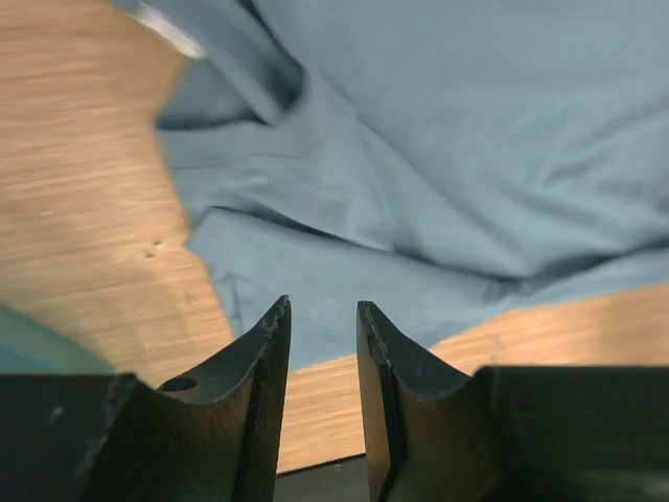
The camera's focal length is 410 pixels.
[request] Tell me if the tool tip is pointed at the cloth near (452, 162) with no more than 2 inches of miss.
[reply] no
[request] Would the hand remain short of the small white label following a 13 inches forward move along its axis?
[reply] no
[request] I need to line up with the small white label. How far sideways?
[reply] left: 3.3 inches
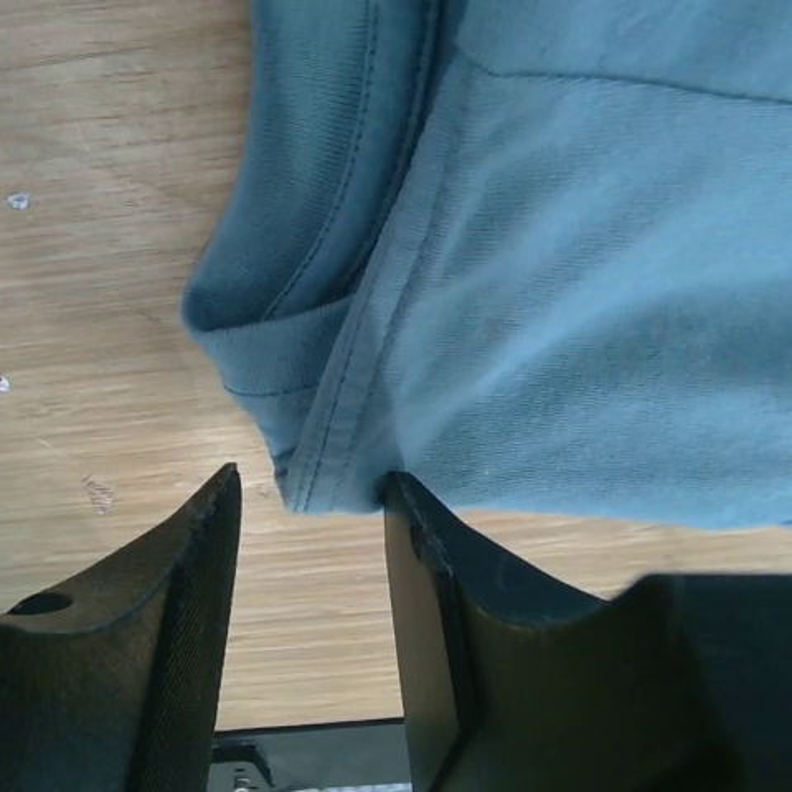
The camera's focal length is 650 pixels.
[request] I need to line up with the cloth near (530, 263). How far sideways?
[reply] right: 1.5 inches
